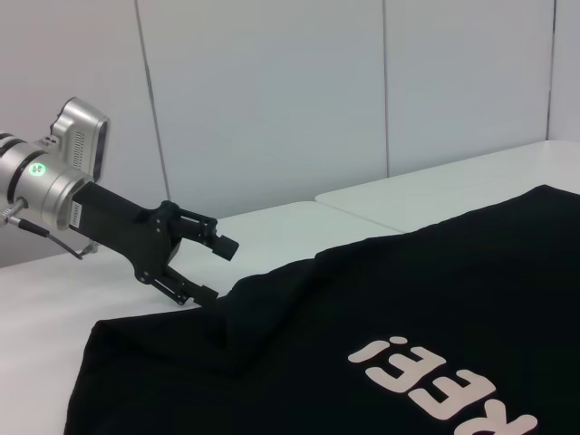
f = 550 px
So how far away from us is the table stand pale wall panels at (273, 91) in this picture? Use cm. 87.0 centimeters
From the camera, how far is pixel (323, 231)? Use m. 0.725 meters
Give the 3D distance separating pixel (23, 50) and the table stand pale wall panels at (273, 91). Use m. 0.352 meters
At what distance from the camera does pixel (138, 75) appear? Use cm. 78.3 centimeters
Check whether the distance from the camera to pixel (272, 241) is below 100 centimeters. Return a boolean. true
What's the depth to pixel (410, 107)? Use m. 0.982 meters
